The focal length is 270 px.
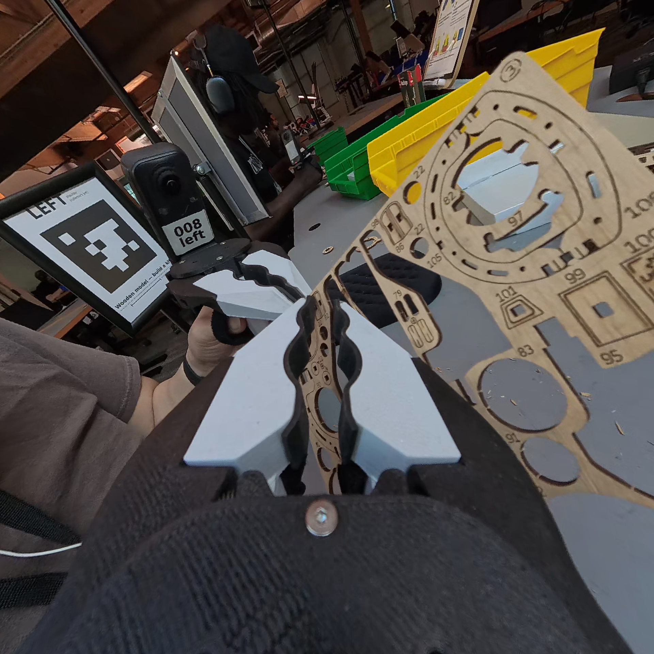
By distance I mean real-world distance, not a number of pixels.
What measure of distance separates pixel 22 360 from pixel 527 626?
0.388 m

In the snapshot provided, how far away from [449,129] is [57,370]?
15.16 inches

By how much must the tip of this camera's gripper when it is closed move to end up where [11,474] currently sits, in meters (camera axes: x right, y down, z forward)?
(-0.232, 0.122, 0.050)

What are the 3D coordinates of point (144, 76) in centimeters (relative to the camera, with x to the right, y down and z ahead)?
(-320.9, -442.2, 483.7)

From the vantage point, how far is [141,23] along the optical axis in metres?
3.550

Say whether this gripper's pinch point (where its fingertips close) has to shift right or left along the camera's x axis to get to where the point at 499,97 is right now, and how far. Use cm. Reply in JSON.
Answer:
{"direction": "right", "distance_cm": 4.7}

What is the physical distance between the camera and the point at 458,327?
252mm

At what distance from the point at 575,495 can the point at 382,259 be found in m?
0.298

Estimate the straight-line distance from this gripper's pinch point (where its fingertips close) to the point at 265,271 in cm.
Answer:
6.6

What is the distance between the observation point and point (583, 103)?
0.388 m

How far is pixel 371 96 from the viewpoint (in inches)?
185.70

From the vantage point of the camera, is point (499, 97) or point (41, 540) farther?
point (41, 540)

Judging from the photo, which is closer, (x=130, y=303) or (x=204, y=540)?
(x=204, y=540)

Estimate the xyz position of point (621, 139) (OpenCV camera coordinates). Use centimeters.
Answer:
(34.5, -21.9, 32.1)

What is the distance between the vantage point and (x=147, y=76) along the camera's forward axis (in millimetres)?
4857

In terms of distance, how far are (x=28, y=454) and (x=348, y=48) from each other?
702.0 cm

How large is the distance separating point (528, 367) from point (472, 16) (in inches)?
40.27

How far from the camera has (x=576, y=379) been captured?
0.178 metres

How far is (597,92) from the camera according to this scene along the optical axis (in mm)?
462

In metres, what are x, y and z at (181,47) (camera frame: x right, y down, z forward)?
(-2.303, -4.414, 4.339)

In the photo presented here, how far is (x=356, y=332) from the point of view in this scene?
10.8 centimetres

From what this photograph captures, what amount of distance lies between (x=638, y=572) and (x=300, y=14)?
283.41 inches

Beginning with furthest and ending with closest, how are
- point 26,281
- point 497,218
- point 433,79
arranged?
point 26,281 > point 433,79 > point 497,218

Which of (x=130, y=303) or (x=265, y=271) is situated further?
(x=130, y=303)

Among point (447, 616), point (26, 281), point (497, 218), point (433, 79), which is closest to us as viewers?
point (447, 616)

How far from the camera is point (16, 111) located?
371.6cm

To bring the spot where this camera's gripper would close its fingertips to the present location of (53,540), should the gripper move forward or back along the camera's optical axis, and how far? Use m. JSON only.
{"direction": "forward", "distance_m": 0.037}
